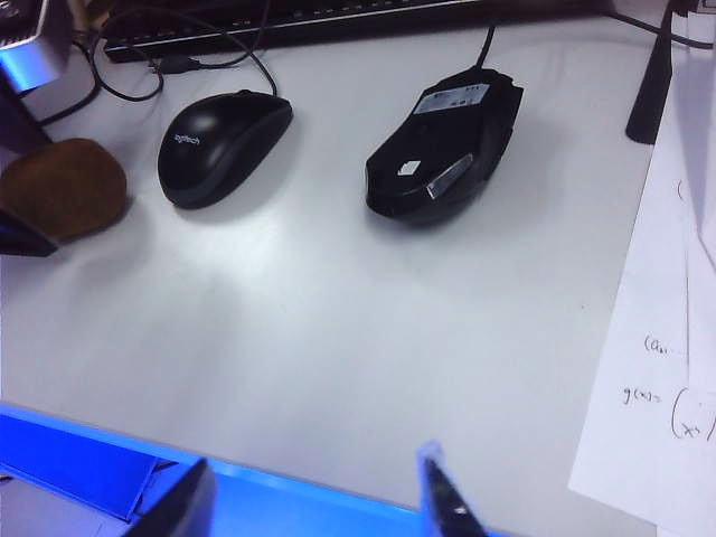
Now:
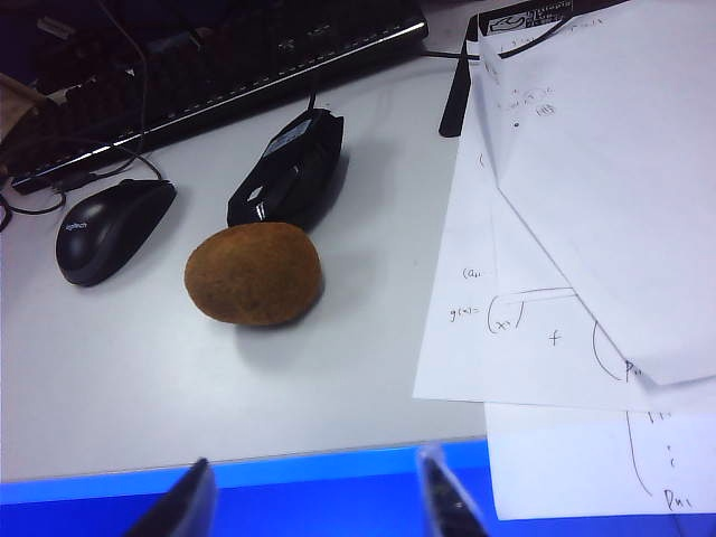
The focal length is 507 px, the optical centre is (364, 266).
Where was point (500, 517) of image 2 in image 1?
out of view
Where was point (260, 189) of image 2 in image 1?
[416, 165]
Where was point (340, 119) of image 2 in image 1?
[520, 91]
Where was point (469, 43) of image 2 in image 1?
[675, 17]
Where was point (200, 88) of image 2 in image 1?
out of view
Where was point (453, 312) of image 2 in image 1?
[627, 392]
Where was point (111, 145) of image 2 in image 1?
[222, 33]
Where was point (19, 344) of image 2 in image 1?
[105, 257]
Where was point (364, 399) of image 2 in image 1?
[506, 470]
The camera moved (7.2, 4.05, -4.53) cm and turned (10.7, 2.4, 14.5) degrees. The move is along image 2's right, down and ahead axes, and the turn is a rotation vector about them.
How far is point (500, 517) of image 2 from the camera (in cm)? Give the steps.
Same point in image 1: out of view, so can't triangulate
Estimated depth ≈ 18.3 cm
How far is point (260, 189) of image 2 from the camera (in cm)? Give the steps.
Same point in image 1: (416, 165)
Lens distortion: small
With the camera's turn undone = (416, 165) rotated by (-10.7, -2.4, -14.5) degrees = (379, 253)
Parallax in x = 379 - 260 = 119 px
Pixels from centre = 379 - 364 = 15 px
Depth = (focal length * move right - pixels from centre * move ahead) / parallax = (507 * 7.2 - 15 * (-4.53)) / 119 = (3650.4 - (-67.95)) / 119 = 3718.35 / 119 = 31.2 cm
